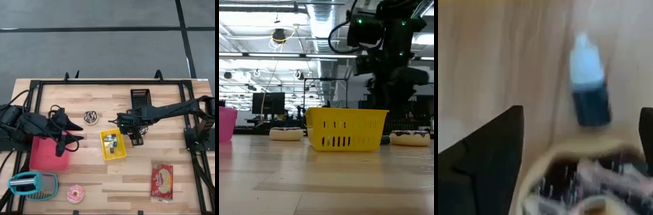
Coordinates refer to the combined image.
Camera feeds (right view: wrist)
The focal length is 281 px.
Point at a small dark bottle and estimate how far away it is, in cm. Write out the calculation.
Pixel: (588, 91)
Edges: (579, 34), (595, 126)
Size in pixels = √((595 - 579)² + (126 - 34)²) = 93 px
True size ≈ 5.2 cm
Depth = focal length × true size / size in pixels = 281 × 5.2 / 93 = 15.7 cm
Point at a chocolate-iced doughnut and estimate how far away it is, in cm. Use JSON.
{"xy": [582, 192], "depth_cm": 13.7}
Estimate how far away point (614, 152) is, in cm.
14.3
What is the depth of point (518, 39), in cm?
14.8
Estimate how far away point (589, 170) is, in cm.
13.7
